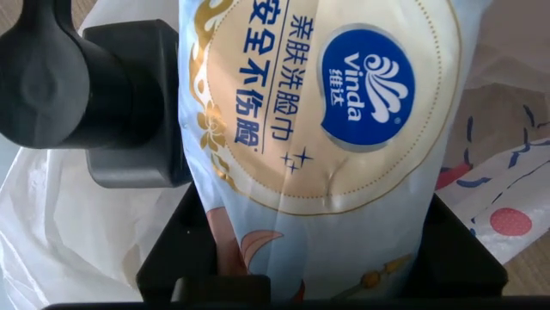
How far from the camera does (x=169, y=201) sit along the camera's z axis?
195mm

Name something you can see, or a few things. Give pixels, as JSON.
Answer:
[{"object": "tissue pack", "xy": [326, 147]}]

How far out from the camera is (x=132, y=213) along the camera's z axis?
19.5 centimetres

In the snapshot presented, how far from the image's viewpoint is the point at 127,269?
0.618 feet

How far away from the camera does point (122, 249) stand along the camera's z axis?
7.54 inches

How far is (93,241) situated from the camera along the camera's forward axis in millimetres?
191

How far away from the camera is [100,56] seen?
0.272 ft
